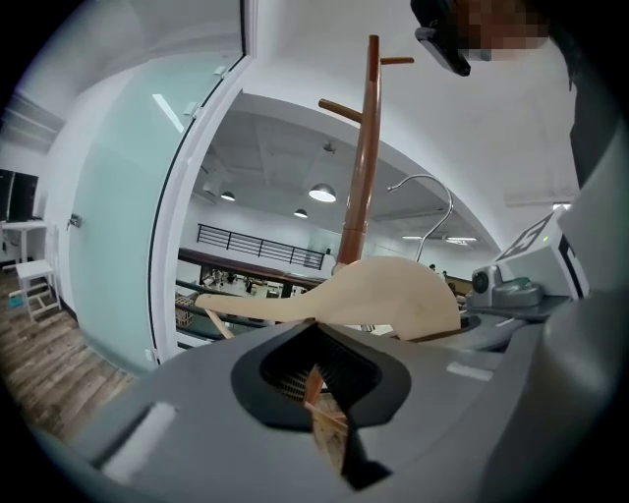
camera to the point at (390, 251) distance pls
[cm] 742.0 cm
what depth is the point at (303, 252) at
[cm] 732.2 cm
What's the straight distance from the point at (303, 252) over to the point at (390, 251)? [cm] 465.9 cm
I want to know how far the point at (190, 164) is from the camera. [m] 0.594 m
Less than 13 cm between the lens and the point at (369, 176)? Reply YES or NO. NO
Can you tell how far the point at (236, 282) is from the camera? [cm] 765.1 cm
